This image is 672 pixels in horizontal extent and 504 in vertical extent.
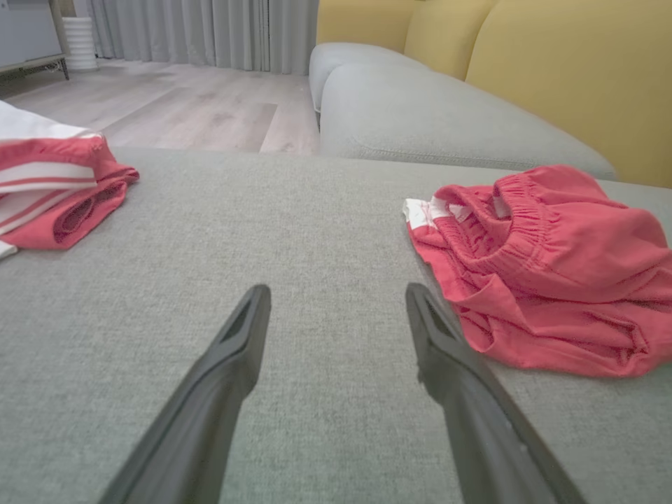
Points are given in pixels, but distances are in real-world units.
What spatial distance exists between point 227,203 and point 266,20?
11.593 ft

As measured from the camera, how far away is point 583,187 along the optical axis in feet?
0.770

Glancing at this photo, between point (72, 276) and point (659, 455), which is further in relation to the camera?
point (72, 276)

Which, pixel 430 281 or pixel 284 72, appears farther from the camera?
pixel 284 72

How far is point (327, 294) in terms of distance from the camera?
7.81 inches

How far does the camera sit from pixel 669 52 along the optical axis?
2.037ft

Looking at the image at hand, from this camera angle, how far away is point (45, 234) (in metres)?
0.204

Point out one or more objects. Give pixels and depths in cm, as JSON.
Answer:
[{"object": "yellow backrest", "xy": [622, 85], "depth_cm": 71.7}, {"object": "garment", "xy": [560, 274], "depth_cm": 17.1}]

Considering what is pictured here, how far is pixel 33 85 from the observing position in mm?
2119

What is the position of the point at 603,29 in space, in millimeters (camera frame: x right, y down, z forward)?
(623, -520, 784)

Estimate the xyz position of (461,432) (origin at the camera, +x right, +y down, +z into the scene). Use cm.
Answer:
(2.6, 3.7, 6.7)

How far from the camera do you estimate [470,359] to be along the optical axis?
7.4cm

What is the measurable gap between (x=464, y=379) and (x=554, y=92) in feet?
3.702

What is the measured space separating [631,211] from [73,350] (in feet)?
0.994

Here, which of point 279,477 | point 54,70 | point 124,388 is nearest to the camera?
point 279,477

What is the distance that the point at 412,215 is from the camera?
251 mm

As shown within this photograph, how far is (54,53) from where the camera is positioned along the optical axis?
7.122 ft

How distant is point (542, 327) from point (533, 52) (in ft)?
3.913
